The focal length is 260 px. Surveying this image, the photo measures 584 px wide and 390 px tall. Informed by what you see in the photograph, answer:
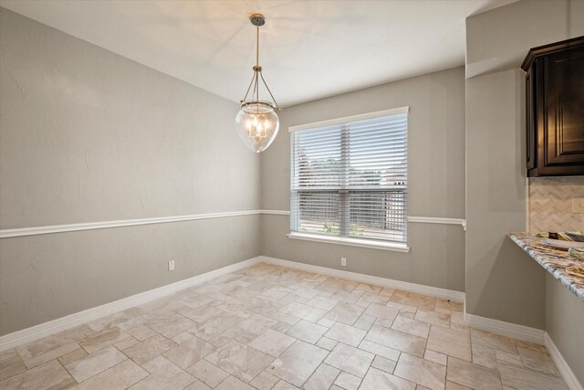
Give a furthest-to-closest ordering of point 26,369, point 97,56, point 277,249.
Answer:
point 277,249 → point 97,56 → point 26,369

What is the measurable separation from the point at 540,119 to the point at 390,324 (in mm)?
2192

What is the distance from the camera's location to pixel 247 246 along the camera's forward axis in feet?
15.0

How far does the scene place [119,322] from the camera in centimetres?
262

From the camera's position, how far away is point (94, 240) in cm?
273

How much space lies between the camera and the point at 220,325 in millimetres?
2572

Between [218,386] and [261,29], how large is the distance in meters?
2.96

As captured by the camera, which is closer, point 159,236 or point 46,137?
point 46,137

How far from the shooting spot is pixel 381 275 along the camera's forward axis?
3619mm

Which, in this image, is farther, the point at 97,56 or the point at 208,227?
the point at 208,227

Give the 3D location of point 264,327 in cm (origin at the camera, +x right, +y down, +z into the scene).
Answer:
(-27, 130, 254)

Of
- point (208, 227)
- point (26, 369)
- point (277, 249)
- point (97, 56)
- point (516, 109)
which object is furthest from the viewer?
point (277, 249)

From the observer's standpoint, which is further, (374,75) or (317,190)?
(317,190)

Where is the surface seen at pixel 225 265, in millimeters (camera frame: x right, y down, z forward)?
(-1068, 1134, 4168)

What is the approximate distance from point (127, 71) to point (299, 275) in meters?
3.54

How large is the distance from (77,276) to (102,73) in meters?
2.13

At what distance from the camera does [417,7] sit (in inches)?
85.0

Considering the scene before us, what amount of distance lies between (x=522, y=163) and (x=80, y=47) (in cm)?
436

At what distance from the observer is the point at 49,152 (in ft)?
7.95

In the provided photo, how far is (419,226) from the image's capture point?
3.36 metres

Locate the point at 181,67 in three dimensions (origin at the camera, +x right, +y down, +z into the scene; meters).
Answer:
(-1.37, -1.58, 3.19)

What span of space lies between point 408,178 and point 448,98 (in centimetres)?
106

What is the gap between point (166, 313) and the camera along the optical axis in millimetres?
2830
